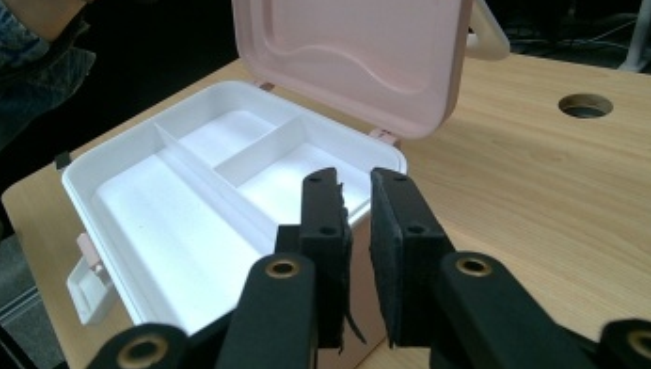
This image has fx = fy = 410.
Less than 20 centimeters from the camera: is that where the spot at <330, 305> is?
yes

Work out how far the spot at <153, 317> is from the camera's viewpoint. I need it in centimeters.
roughly 20.0 centimeters

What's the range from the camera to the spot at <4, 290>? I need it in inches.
roughly 56.2 inches

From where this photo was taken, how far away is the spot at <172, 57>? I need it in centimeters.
roughly 97.0 centimeters

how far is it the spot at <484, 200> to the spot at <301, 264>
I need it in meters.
roughly 0.326 meters

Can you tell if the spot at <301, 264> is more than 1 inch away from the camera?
yes

